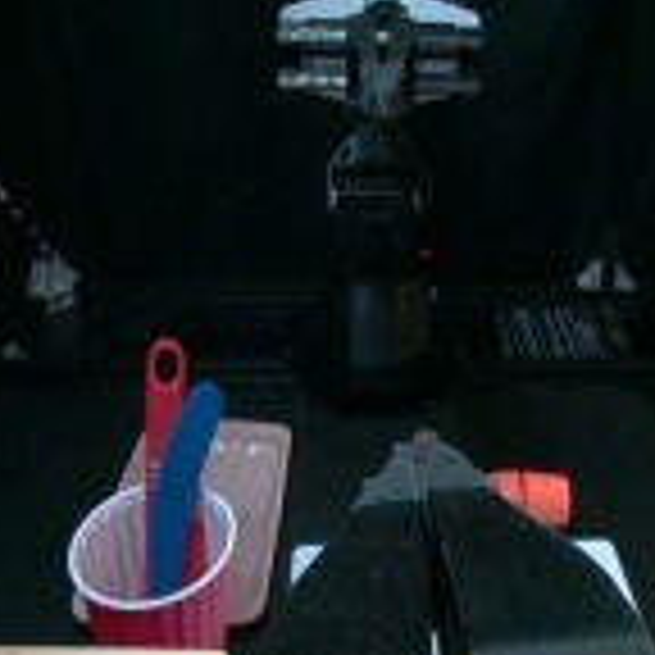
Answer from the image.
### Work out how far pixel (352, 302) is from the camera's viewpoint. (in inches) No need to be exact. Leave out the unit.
27

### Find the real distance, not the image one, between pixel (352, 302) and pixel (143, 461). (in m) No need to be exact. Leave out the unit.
0.22

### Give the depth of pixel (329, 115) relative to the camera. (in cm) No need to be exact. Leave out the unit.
86

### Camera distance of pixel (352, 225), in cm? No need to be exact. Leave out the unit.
66

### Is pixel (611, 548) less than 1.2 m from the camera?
Yes.

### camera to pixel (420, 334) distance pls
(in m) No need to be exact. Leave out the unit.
0.70

